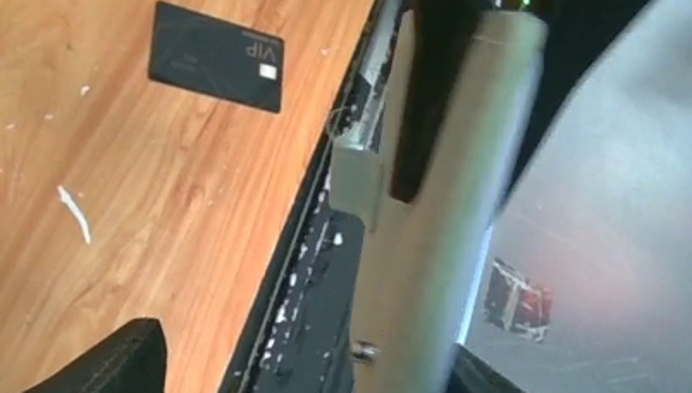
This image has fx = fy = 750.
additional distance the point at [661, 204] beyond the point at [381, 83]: 11.7 cm
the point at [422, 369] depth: 10.8 cm
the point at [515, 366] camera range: 50.5 cm
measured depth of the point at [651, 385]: 56.9 cm
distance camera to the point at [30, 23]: 40.3 cm
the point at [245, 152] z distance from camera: 44.9 cm
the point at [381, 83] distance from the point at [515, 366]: 21.3 cm
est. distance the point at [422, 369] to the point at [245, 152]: 35.2 cm
